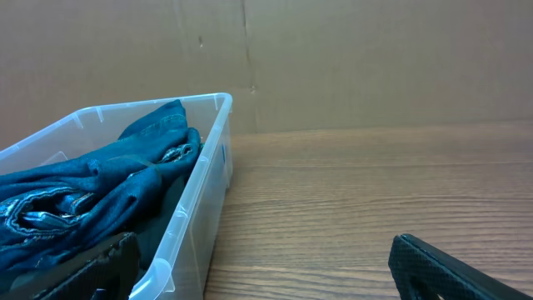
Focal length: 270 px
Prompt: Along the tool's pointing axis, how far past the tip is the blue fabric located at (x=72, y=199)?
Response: 11.2 cm

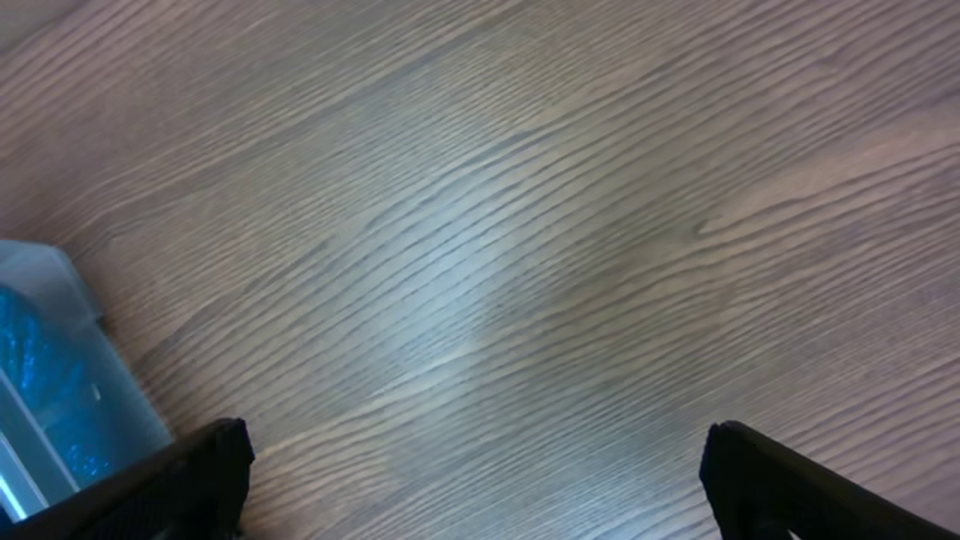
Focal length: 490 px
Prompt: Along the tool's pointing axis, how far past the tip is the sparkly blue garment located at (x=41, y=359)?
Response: 19.2 cm

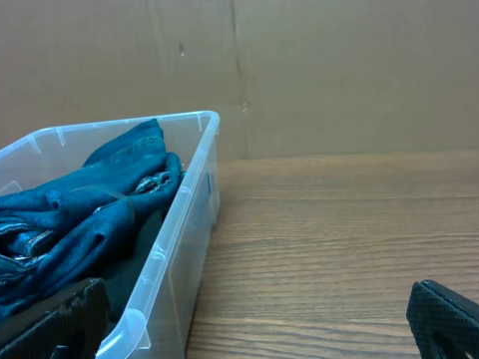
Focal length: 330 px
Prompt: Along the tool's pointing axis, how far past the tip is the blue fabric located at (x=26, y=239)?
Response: 11.0 cm

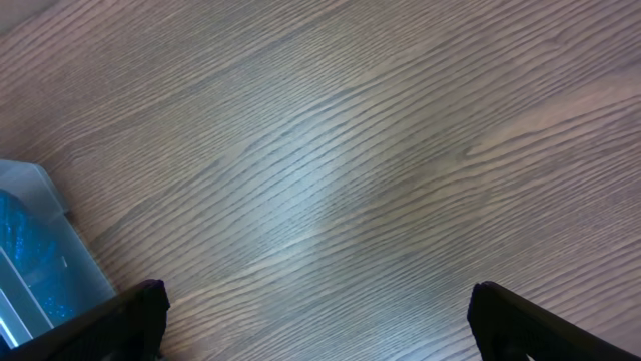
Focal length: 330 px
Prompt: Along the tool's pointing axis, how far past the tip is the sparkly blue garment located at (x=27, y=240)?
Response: 19.1 cm

